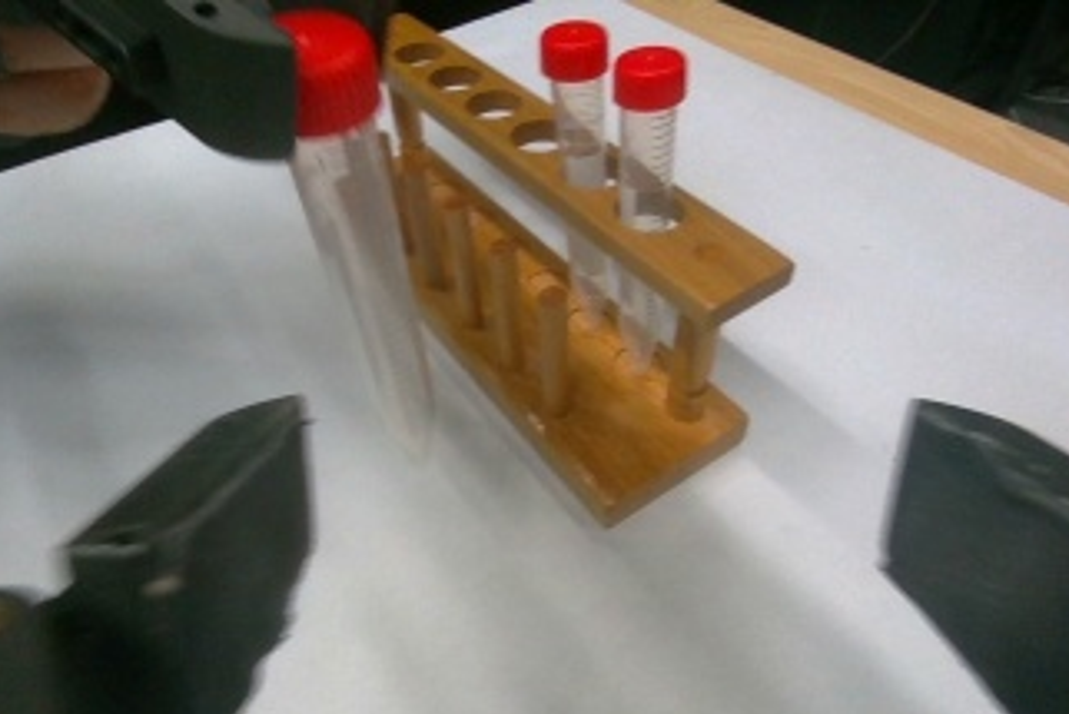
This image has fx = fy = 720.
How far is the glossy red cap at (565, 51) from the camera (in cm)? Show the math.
Real size ~ 1.9 cm
Edge pixels: (542, 51), (605, 51)
Apparent size = 605 - 542 = 63 px
Distance = focal length * real size / apparent size = 720 * 1.9 / 63 = 21.7 cm
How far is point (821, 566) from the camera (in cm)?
24.2
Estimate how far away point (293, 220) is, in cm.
38.4
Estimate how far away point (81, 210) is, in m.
0.40
